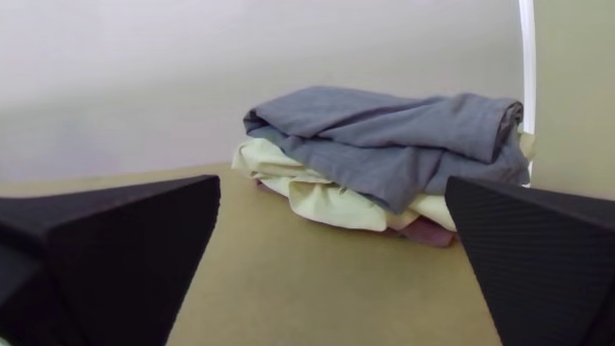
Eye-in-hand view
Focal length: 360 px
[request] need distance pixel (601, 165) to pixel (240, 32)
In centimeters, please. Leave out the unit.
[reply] 78.6
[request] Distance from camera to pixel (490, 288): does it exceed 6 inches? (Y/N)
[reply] N
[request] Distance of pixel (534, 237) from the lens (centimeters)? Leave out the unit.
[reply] 6.2
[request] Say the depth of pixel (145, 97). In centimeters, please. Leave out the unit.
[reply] 60.6
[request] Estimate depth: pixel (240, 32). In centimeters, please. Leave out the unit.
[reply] 57.2
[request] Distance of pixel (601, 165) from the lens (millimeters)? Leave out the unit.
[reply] 579
